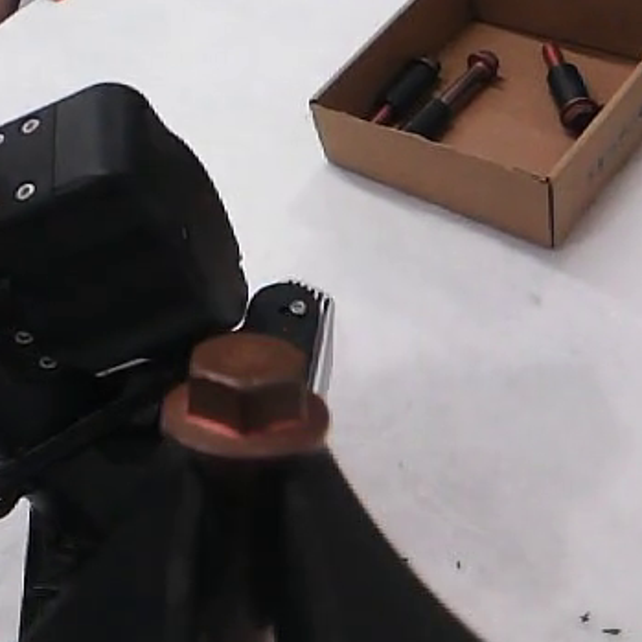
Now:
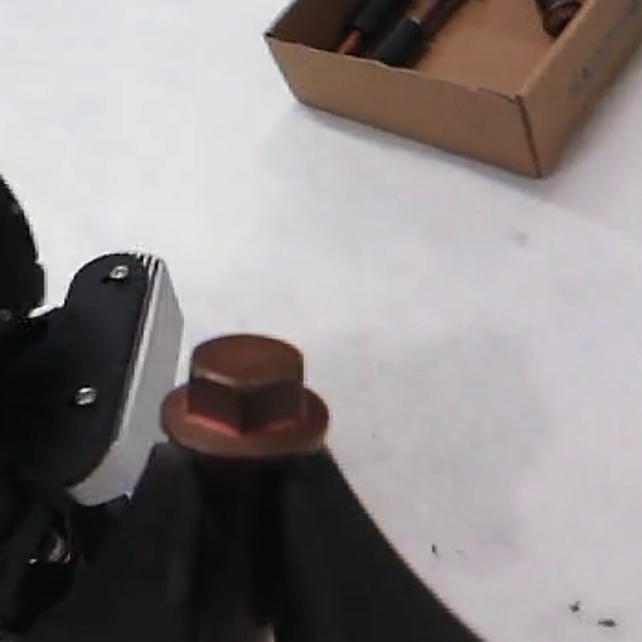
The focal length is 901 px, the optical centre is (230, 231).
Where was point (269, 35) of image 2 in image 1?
[315, 102]
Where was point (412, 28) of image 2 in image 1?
[440, 107]
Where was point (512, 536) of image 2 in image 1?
[530, 560]
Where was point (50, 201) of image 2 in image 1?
hidden
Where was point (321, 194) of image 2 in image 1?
[352, 246]
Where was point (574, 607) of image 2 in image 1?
[584, 618]
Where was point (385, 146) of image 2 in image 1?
[412, 209]
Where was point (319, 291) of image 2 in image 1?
[351, 333]
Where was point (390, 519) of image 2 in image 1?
[419, 540]
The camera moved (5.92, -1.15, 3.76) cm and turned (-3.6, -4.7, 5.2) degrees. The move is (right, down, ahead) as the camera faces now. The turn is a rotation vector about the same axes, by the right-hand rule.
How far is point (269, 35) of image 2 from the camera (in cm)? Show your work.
Match in image 1: (315, 102)
Lens distortion: small
Without the rotation = (315, 102) rotated by (3.6, 4.7, -5.2) degrees = (377, 31)
Disparity in x = 377 − 269 = 108 px
Pixels from centre = 377 − 230 = 147 px
Depth = (focal length × move right − pixels from centre × move ahead) ÷ disparity = (901 × 5.92 − 147 × 3.76) ÷ 108 = (5333.92 − 552.72) ÷ 108 = 4781.2 ÷ 108 = 44.3 cm
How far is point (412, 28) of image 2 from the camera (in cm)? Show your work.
Match in image 1: (440, 107)
Lens distortion: small
Without the rotation = (440, 107) rotated by (3.6, 4.7, -5.2) degrees = (507, 23)
Disparity in x = 507 − 412 = 95 px
Pixels from centre = 507 − 230 = 277 px
Depth = (focal length × move right − pixels from centre × move ahead) ÷ disparity = (901 × 5.92 − 277 × 3.76) ÷ 95 = (5333.92 − 1041.52) ÷ 95 = 4292.4 ÷ 95 = 45.2 cm
